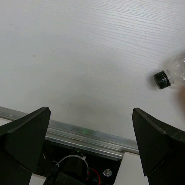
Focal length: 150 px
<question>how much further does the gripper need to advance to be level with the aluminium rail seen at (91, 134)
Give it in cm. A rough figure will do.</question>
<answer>6 cm</answer>
